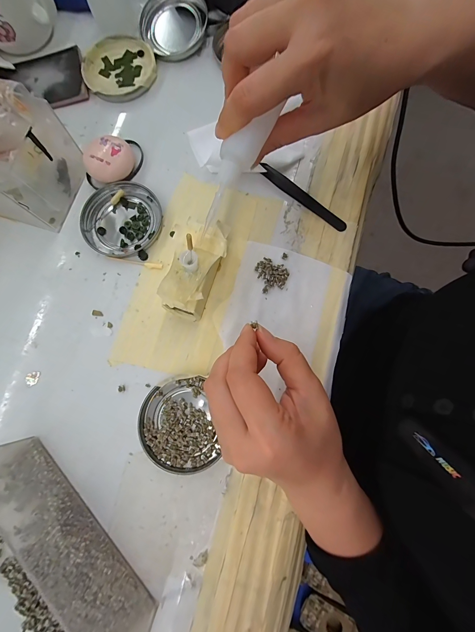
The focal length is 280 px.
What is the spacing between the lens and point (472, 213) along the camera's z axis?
3.744ft

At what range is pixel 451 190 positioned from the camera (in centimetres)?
109.5

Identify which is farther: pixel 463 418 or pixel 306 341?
pixel 306 341

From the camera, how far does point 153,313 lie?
0.873ft

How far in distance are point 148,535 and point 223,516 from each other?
0.214 feet

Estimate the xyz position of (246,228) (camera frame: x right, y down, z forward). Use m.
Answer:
(0.009, -0.087, 0.278)

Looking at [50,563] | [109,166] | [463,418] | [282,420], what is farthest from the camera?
[109,166]

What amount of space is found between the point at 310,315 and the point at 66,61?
0.39m

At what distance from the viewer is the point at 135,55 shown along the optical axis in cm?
32.0

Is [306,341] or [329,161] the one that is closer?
[306,341]

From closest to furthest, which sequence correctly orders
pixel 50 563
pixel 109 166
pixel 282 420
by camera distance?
pixel 282 420 → pixel 50 563 → pixel 109 166

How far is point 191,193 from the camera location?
0.945ft

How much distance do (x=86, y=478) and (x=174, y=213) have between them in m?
0.26

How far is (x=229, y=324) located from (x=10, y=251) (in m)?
0.24

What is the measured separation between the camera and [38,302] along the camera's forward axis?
0.895 feet

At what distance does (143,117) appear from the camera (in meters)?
0.31

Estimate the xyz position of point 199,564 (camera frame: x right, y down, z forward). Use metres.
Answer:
(-0.031, 0.202, 0.227)

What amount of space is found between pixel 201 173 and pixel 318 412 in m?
0.26

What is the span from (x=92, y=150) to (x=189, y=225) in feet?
0.43

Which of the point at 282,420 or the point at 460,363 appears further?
the point at 460,363

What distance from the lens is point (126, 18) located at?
0.32 m

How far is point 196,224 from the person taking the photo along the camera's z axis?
0.25 m

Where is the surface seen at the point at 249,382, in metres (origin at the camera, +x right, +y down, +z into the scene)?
(0.007, 0.038, 0.159)
